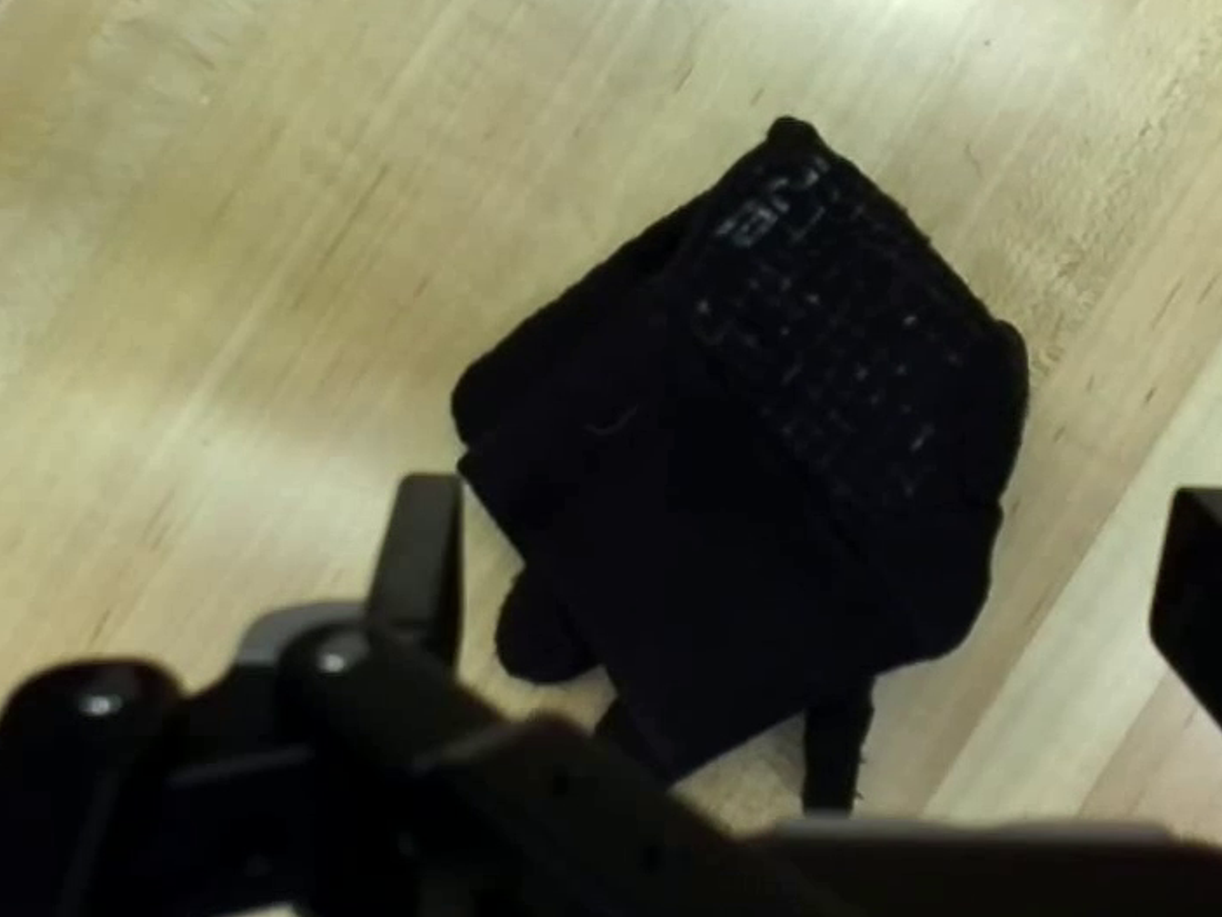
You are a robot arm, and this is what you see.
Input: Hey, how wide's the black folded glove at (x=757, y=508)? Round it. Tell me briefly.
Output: Probably around 4 inches.
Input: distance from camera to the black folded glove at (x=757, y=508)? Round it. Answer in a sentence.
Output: I'd say 9 inches.
